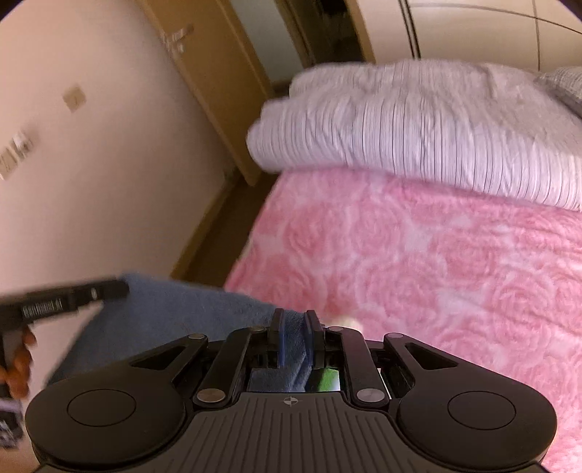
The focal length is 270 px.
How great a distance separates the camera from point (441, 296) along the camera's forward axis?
34.7 cm

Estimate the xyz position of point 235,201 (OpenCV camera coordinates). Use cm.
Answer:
(-33.4, -30.5, 161.9)

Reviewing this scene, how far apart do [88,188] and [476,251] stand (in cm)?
126.4

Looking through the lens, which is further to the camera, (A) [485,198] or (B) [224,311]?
(A) [485,198]

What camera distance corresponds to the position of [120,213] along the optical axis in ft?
3.392

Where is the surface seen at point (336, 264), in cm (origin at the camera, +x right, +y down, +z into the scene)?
(7.4, 2.0, 43.3)

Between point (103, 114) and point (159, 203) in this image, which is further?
point (159, 203)

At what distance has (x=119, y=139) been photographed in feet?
3.187

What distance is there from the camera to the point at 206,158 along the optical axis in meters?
1.482

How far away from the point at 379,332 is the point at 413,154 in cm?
30.1

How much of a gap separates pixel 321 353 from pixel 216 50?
1696mm

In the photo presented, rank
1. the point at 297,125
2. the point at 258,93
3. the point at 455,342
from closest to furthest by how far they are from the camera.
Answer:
the point at 455,342
the point at 297,125
the point at 258,93

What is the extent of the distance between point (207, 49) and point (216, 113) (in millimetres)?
410

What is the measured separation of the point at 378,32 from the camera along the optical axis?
1208 millimetres

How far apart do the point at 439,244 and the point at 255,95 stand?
1661 millimetres

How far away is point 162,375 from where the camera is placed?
0.061 metres

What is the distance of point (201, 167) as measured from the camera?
146.6cm

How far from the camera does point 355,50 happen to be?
2.879 m

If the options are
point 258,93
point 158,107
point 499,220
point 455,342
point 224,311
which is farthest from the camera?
point 258,93

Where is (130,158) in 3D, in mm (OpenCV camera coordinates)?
(-731, -426, 1039)

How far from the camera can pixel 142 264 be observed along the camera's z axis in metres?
1.161

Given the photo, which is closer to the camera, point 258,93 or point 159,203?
point 159,203
